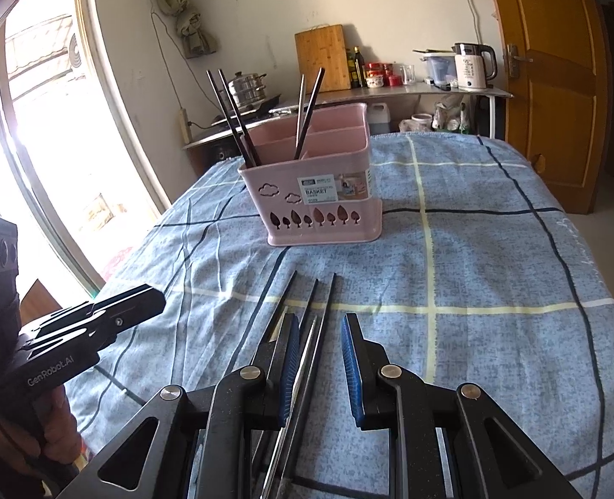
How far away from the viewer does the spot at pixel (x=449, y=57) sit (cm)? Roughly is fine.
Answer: about 91 centimetres
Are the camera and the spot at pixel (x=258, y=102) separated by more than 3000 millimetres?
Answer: no
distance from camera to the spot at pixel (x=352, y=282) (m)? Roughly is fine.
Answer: about 0.26 metres
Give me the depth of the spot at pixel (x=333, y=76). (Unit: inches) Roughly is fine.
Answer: about 52 inches
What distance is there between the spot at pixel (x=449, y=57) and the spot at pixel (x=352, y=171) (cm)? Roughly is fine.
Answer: about 130 centimetres
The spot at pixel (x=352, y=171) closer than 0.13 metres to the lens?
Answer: no
